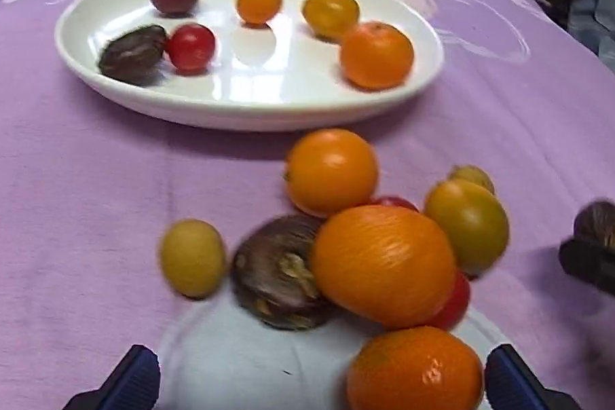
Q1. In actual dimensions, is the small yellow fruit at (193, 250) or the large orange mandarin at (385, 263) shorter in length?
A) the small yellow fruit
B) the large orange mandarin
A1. A

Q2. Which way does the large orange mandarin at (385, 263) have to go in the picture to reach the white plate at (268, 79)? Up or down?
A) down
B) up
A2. B

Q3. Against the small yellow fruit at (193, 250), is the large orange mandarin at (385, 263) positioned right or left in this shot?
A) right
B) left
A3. A

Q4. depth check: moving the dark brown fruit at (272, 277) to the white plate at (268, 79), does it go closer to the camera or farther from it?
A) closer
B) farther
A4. B

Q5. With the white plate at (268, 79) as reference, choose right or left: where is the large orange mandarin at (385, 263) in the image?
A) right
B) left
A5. A

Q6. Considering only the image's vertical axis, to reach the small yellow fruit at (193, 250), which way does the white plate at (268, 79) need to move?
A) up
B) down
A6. B

